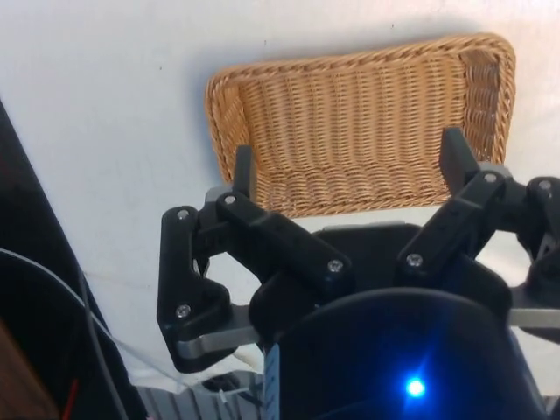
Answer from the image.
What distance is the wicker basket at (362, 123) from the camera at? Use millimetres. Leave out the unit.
593

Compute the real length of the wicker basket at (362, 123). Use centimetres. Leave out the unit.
30.0

